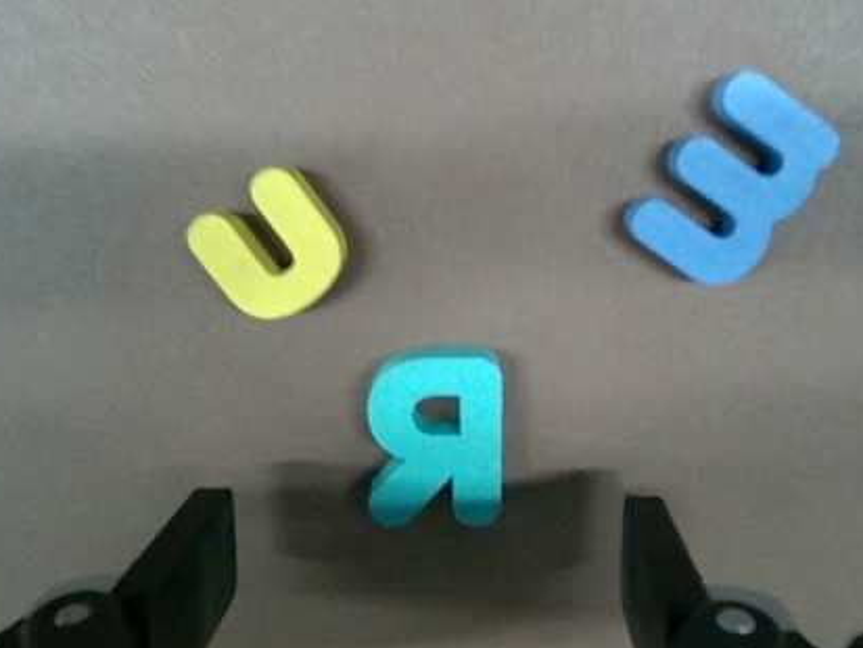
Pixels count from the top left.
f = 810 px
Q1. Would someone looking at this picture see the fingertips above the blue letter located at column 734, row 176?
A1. no

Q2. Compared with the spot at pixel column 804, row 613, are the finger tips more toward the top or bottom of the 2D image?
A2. top

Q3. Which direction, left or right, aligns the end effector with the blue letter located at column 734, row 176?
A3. right

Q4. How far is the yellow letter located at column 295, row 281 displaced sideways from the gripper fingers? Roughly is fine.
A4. left 2 centimeters

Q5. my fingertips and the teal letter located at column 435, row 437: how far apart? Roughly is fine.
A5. approximately 3 centimeters

